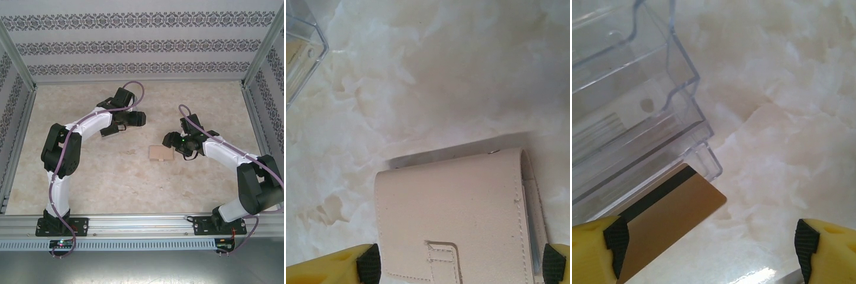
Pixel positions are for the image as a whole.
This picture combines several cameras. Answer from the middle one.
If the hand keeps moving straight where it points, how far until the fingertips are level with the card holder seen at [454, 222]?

Approx. 43 millimeters

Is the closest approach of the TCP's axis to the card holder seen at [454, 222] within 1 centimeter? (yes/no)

No

